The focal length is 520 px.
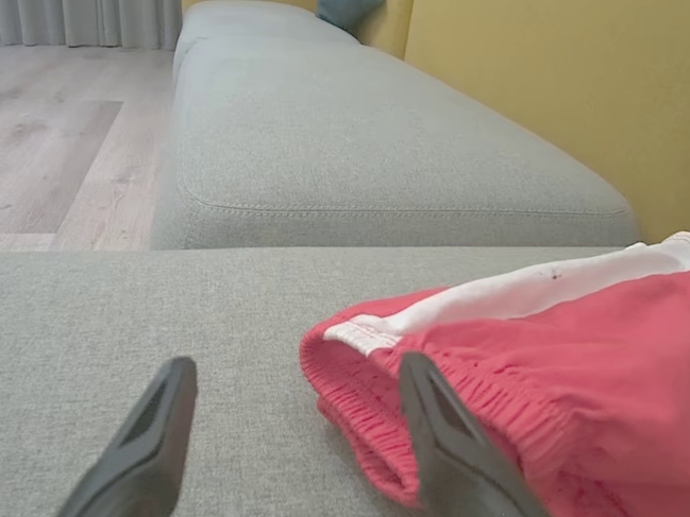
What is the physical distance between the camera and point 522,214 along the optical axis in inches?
23.34

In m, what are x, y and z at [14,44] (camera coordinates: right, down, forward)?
(-2.012, -1.317, 3.122)

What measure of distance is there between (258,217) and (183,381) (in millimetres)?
436

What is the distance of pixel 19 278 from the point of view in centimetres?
29.5

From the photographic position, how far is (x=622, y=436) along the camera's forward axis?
14.6 cm

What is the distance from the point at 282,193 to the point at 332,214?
0.181 ft

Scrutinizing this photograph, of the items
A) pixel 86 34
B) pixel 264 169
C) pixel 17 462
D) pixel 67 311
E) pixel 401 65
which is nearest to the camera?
pixel 17 462

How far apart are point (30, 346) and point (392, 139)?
1.653ft

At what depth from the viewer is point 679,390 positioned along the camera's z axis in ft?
0.529

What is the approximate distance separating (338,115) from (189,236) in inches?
11.55

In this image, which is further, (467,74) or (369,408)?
(467,74)

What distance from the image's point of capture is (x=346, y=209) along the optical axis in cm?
54.3

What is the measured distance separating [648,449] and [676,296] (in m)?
0.181

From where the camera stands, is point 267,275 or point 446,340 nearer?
point 446,340

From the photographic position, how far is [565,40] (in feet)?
2.870

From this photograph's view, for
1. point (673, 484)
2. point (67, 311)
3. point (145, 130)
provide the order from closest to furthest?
point (673, 484)
point (67, 311)
point (145, 130)

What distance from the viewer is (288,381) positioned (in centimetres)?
23.0

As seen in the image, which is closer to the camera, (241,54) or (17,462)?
(17,462)

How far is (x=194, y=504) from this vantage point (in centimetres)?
16.7

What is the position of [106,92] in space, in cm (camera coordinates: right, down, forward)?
(-104.9, -73.2, 229.3)

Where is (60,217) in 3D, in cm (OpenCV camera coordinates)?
(-67.0, -10.1, 118.3)

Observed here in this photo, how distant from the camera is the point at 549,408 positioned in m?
0.150

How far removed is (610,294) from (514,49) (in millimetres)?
840
